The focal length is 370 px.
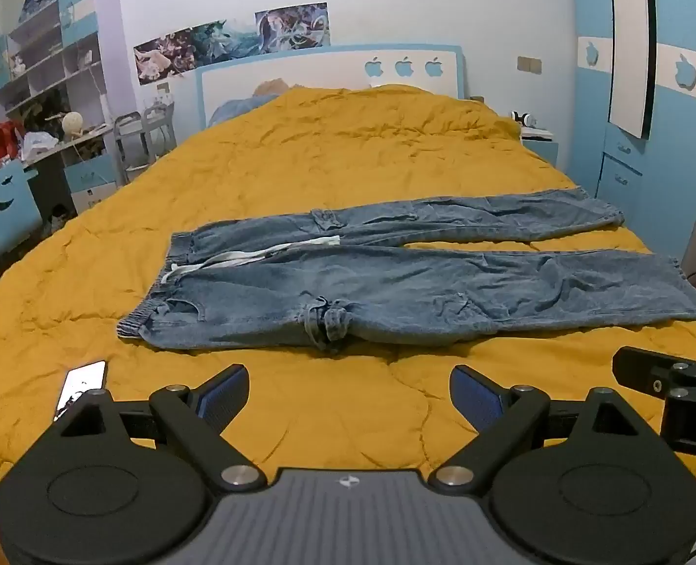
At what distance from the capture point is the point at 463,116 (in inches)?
53.38

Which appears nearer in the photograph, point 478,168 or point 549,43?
point 478,168

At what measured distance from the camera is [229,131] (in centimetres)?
138.6

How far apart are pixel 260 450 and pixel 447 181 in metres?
0.814

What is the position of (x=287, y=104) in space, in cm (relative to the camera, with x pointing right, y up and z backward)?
(-28.1, 81.8, -153.3)

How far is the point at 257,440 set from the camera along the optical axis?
0.305 metres

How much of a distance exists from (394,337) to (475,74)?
197.9 cm

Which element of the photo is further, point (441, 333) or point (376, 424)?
point (441, 333)

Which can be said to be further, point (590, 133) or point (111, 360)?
point (590, 133)

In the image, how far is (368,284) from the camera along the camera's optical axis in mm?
550

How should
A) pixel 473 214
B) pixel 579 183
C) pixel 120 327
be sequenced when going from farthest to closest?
1. pixel 579 183
2. pixel 473 214
3. pixel 120 327

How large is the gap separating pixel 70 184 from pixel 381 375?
8.349 feet

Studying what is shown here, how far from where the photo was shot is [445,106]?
1.403 m

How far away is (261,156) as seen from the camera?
1.245m

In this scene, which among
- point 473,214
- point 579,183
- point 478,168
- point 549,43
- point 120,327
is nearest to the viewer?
point 120,327

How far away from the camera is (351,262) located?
59.8cm

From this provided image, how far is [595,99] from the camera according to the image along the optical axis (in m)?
1.548

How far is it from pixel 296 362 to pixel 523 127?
1883mm

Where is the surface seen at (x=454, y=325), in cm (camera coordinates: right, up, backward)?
(12.2, -5.0, -40.9)

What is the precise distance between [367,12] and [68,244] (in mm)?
1880

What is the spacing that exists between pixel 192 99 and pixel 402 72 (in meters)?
1.314

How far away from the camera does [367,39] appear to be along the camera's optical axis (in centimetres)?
173.9

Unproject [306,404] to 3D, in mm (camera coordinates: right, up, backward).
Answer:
(-41, -121, -348)
